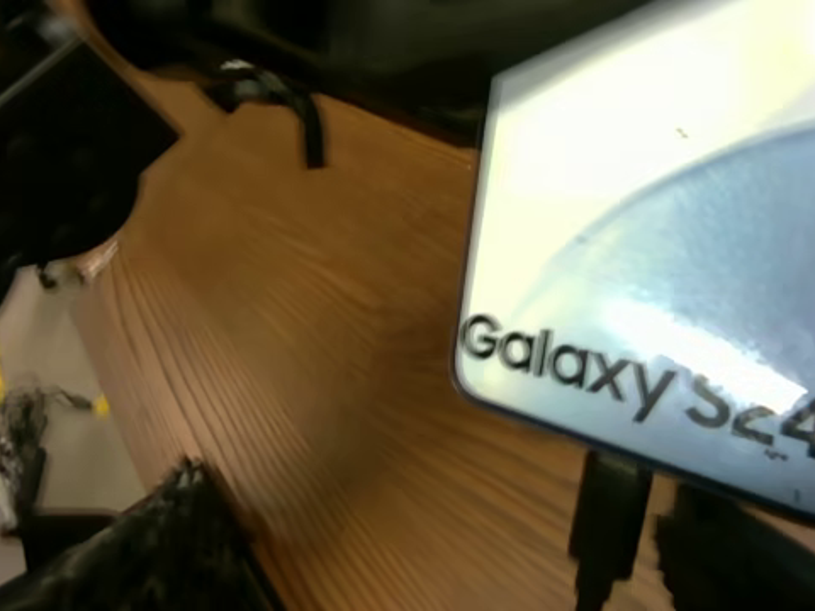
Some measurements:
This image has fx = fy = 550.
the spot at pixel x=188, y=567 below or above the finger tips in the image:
below
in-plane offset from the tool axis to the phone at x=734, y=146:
right 4.2 cm and up 5.8 cm
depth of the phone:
8.2 cm
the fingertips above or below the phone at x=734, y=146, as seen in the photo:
below
